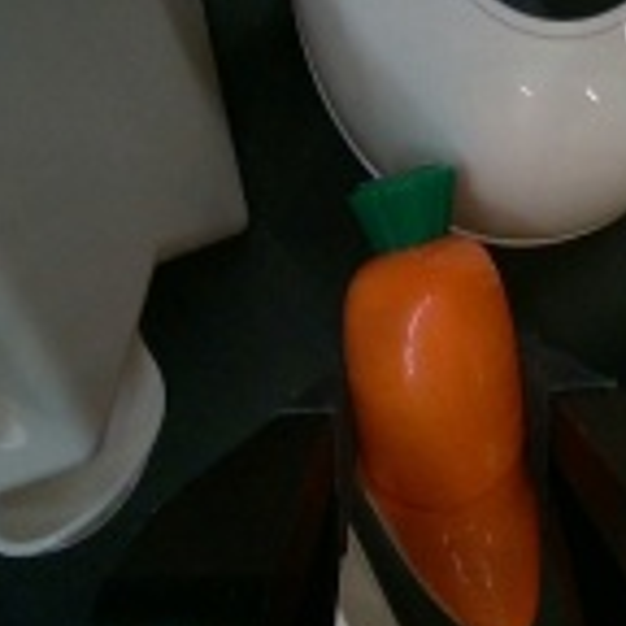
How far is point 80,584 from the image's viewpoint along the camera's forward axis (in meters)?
0.23

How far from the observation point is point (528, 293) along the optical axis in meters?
0.19

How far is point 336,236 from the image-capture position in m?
0.20

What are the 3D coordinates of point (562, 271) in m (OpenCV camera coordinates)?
(0.071, -0.009, 0.185)

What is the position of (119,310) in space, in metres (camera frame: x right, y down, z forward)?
(-0.032, 0.000, 0.121)

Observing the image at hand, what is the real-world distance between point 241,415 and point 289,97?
0.237ft

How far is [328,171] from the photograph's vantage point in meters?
0.20

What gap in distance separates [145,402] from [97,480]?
1.2 centimetres

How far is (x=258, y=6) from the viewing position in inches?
7.61

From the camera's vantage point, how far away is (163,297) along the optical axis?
211 millimetres

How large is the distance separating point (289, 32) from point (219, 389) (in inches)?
3.20

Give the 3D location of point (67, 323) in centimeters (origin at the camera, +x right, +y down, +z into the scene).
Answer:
(-3.6, 0.1, 10.6)

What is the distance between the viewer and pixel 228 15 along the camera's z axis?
0.20 m

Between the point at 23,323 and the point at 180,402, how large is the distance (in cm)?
11.7

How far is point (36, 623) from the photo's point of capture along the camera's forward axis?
0.24m

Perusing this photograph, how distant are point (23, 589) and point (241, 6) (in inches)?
6.09

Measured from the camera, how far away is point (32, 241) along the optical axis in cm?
10.1

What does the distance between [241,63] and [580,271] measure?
0.11m
